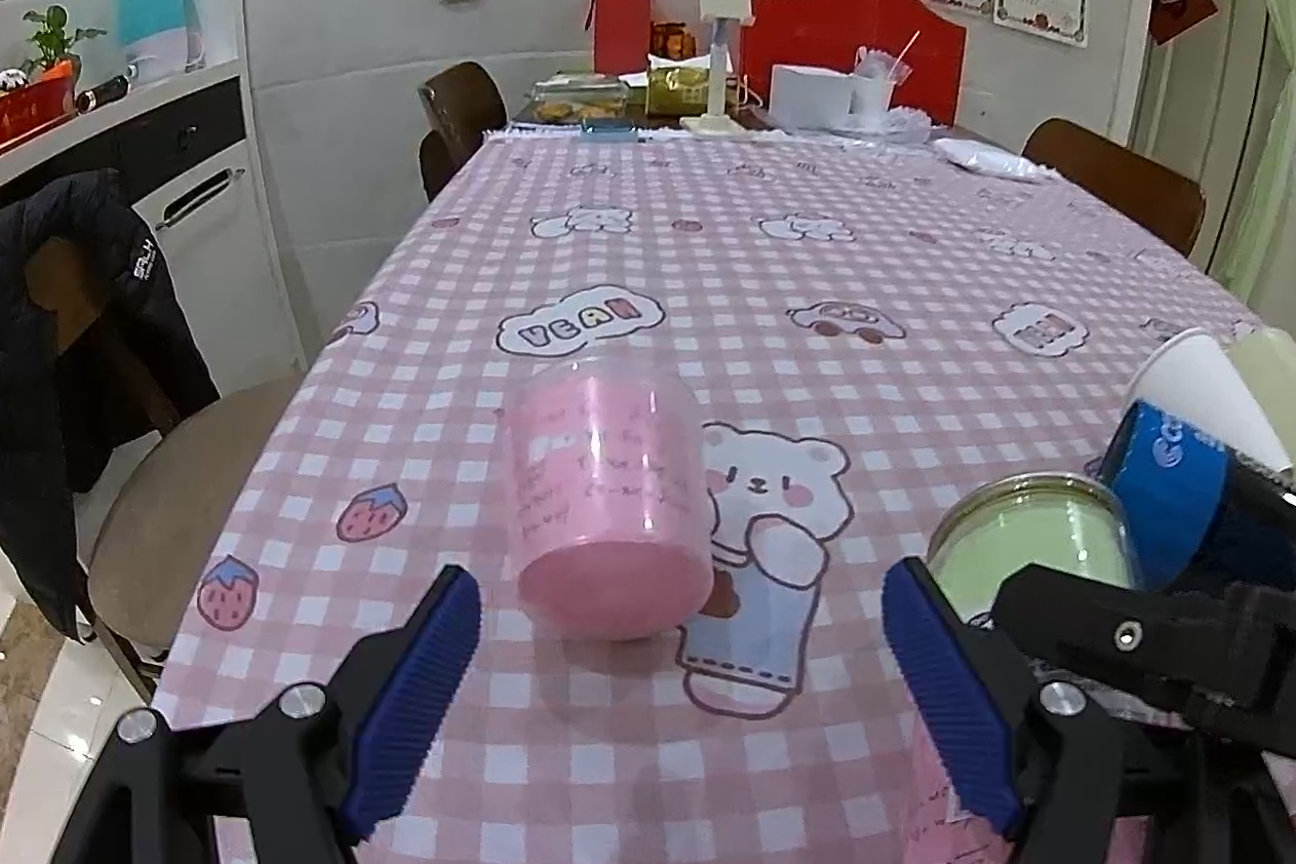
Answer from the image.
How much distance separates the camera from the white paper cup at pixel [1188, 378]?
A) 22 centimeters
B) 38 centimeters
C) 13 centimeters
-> A)
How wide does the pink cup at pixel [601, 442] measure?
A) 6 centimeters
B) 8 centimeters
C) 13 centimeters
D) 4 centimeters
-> A)
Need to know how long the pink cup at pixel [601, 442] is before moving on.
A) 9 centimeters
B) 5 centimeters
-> A)
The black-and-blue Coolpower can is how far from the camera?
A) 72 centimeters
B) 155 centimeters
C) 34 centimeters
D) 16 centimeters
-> D)
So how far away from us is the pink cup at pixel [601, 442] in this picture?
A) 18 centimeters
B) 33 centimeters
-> A)
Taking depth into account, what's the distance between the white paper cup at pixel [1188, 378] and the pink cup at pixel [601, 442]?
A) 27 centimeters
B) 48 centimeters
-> A)
